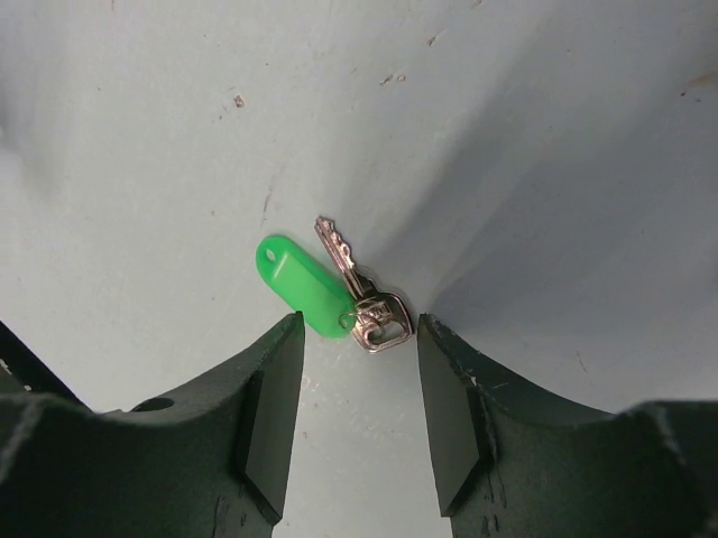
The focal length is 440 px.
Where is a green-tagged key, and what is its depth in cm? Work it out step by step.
Location: (290, 271)
Edges: (261, 243), (351, 329)
Size in pixels = sqrt((351 - 261)^2 + (329 - 243)^2) = 124 px
True size: about 4.8 cm
Depth = focal length * true size / size in pixels = 440 * 4.8 / 124 = 17.0 cm
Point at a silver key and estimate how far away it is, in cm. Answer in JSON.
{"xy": [383, 313], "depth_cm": 15.7}
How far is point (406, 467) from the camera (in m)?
0.182
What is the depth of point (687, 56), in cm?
9.8
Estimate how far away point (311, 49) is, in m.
0.136
